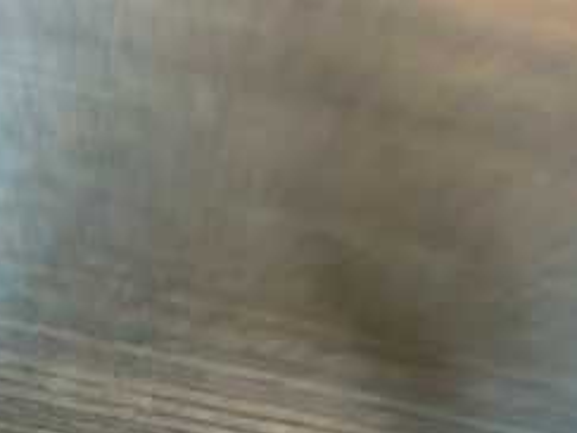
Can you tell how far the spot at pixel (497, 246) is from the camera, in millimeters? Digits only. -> 119
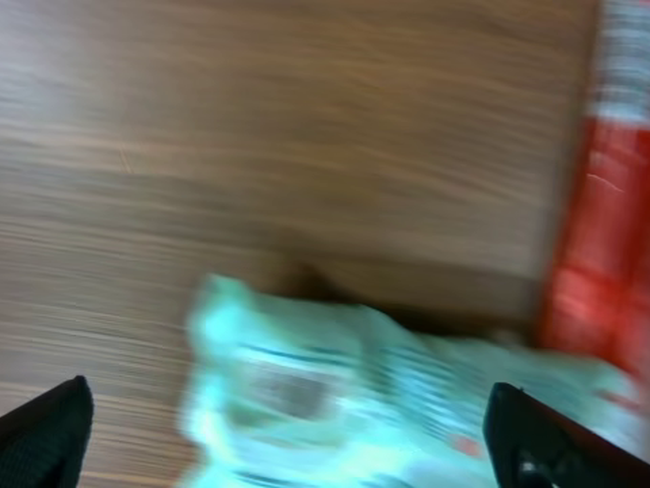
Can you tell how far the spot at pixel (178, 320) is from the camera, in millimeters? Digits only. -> 150
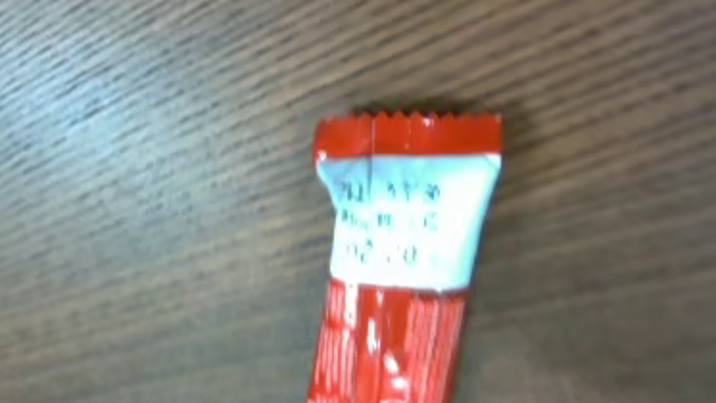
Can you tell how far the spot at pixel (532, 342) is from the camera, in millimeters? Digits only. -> 133
